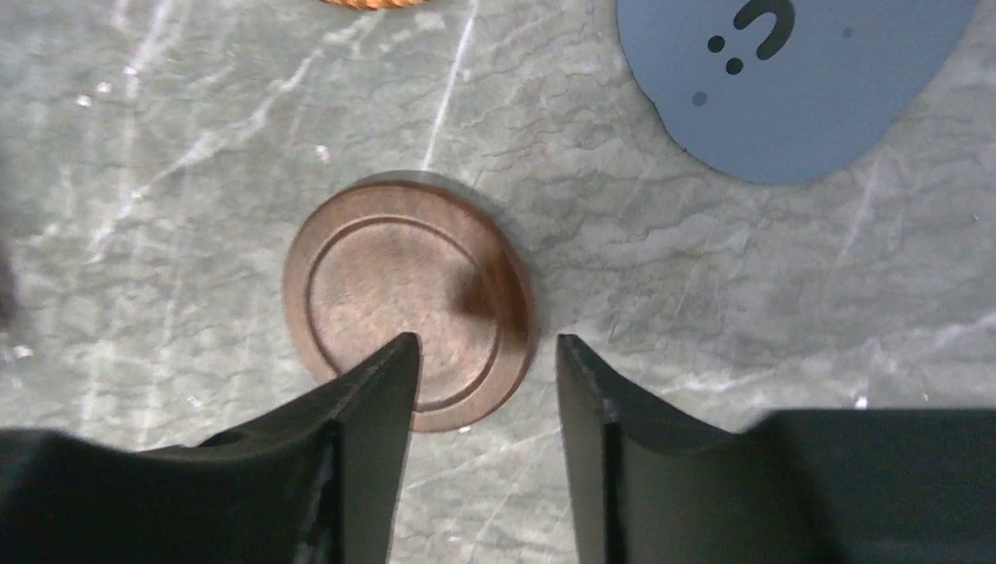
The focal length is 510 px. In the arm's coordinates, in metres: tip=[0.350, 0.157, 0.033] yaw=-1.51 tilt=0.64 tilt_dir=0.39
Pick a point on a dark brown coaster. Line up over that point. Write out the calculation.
Dark brown coaster: pixel (403, 261)
Spot straight below the gripper: (502, 322)
Error right in the image ≈ -0.034 m
Error up in the image ≈ 0.018 m
Image right, in the arm's axes = (cos(yaw), sin(yaw)) = (cos(-1.51), sin(-1.51)) = (0.061, -0.998)
Image up, in the arm's axes = (-sin(yaw), cos(yaw)) = (0.998, 0.061)
Move = error right * image right + error up * image up = -0.034 * (0.061, -0.998) + 0.018 * (0.998, 0.061) = (0.016, 0.035) m
Goal = tip + move = (0.350, 0.157) + (0.016, 0.035) = (0.366, 0.192) m
Distance to move = sqrt(0.016^2 + 0.035^2) = 0.038 m
Already lined up (within 0.02 m)? 0.038 >= 0.02, so no
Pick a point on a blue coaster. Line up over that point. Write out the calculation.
Blue coaster: pixel (779, 81)
Spot straight below the gripper: (502, 322)
Error right in the image ≈ 0.074 m
Error up in the image ≈ 0.072 m
Image right, in the arm's axes = (cos(yaw), sin(yaw)) = (cos(-1.51), sin(-1.51)) = (0.061, -0.998)
Image up, in the arm's axes = (-sin(yaw), cos(yaw)) = (0.998, 0.061)
Move = error right * image right + error up * image up = 0.074 * (0.061, -0.998) + 0.072 * (0.998, 0.061) = (0.076, -0.069) m
Goal = tip + move = (0.350, 0.157) + (0.076, -0.069) = (0.426, 0.088) m
Distance to move = sqrt(0.076^2 + (-0.069)^2) = 0.103 m
Already lined up (within 0.02 m)? 0.103 >= 0.02, so no
